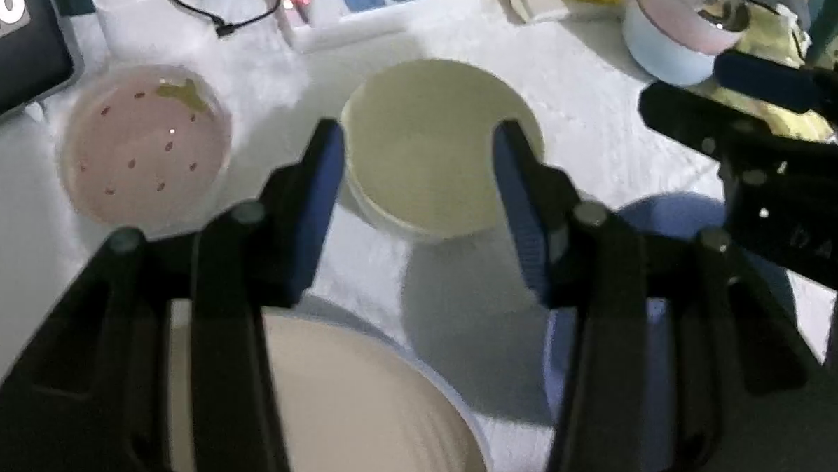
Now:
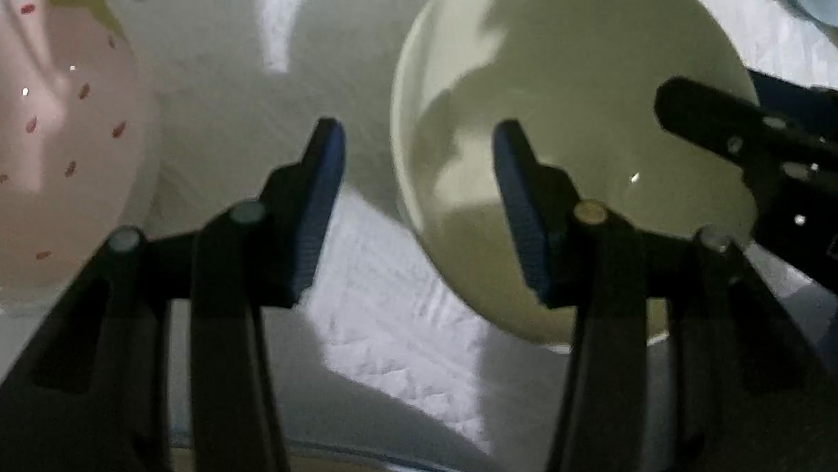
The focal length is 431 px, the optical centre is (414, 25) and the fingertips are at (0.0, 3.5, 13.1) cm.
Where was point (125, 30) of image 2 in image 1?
[212, 108]
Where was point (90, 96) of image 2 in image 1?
[175, 148]
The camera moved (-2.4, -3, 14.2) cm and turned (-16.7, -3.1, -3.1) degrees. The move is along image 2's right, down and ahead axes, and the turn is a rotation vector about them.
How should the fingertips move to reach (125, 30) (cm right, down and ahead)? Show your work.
Same point in image 1: (212, 108)
Lens distortion: too large to triangulate
Depth by eye ≈ 11.1 cm
Right of the camera ≈ -8.9 cm
Down from the camera ≈ 0.2 cm
From the fingertips = (right, down, depth) - fingertips = (-8.9, 0.2, 11.1) - (0.0, 3.5, 13.1) = (-8.9, -3.3, -2.0) cm
Between the fingers? no
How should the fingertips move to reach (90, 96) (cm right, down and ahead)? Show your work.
Same point in image 1: (175, 148)
Lens distortion: too large to triangulate
Depth by eye ≈ 13.8 cm
Right of the camera ≈ -13.3 cm
Down from the camera ≈ 2.9 cm
From the fingertips = (right, down, depth) - fingertips = (-13.3, 2.9, 13.8) - (0.0, 3.5, 13.1) = (-13.3, -0.6, 0.7) cm
Between the fingers? no
